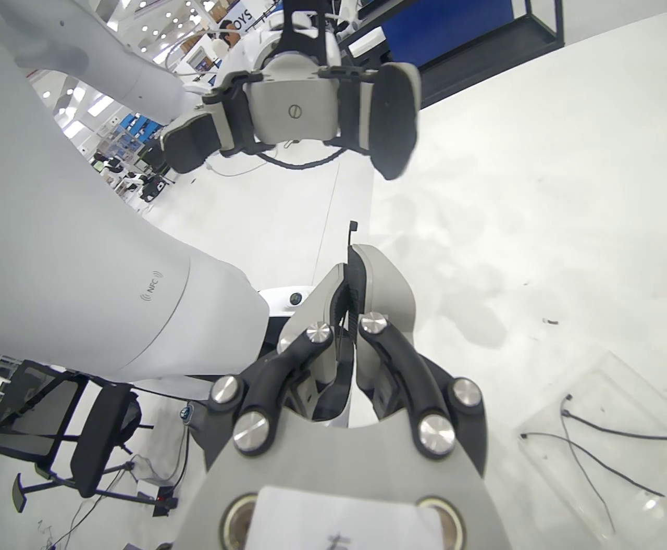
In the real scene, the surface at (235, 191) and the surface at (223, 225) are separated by 0.48 m, point to point.
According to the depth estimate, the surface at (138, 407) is 1.40 m from the camera.
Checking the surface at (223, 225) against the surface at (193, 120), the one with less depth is the surface at (193, 120).
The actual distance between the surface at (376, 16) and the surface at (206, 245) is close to 2.15 m.
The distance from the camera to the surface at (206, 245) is 2.34 m.
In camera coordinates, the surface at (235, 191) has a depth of 2.63 m.
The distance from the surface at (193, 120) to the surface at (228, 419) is 0.15 m.
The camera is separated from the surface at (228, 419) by 0.06 m.
